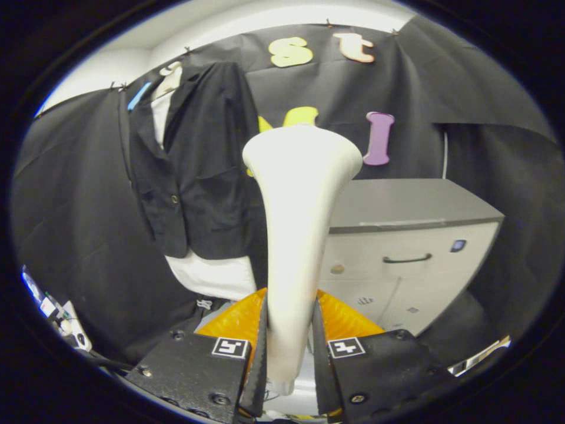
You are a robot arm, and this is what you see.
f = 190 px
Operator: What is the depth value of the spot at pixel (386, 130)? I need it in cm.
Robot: ~69.5 cm
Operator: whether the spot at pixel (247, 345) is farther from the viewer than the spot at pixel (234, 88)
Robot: no
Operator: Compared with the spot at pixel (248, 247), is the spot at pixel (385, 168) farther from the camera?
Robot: yes
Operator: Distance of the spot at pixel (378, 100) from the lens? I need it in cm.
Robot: ~63.1 cm
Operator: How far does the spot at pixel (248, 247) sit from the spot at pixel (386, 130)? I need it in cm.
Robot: ~80.7 cm
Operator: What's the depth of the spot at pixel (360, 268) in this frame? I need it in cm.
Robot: ~34.5 cm
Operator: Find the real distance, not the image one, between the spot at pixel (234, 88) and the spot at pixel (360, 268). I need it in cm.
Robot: ~56.4 cm
